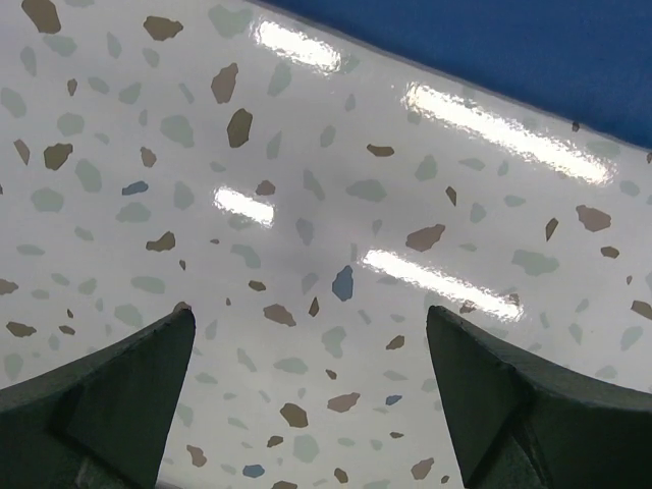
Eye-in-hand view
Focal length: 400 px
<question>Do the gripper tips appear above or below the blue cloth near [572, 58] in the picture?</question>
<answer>below</answer>
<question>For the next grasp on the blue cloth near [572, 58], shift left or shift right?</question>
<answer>right</answer>
